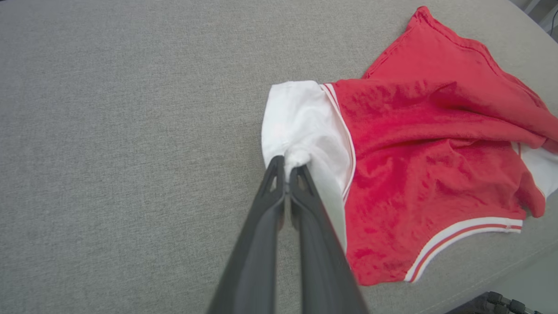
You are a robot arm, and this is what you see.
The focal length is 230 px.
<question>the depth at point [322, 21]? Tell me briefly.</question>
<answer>I'd say 306 millimetres.</answer>
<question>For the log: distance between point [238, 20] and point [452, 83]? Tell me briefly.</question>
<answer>It's about 261 millimetres.</answer>
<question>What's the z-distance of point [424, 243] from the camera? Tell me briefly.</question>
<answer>210 millimetres.</answer>
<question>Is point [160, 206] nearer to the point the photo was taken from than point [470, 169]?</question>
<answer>Yes.</answer>
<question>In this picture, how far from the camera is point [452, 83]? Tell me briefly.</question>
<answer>That's 227 millimetres.</answer>
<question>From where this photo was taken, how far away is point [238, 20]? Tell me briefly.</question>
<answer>284 millimetres, roughly.</answer>
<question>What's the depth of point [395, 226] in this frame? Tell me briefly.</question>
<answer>It's about 207 millimetres away.</answer>
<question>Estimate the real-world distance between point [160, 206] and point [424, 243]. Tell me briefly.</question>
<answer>Around 238 millimetres, point to point.</answer>
